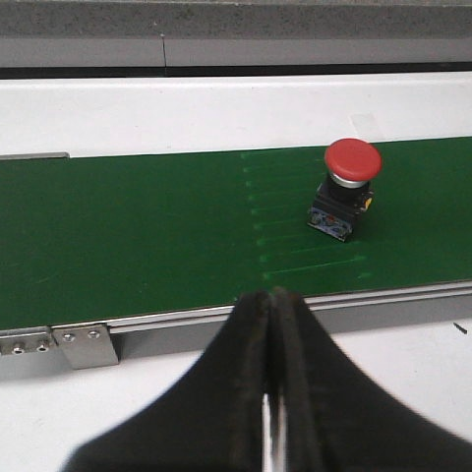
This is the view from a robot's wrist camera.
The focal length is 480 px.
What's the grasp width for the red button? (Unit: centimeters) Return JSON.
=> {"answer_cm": 3.8}
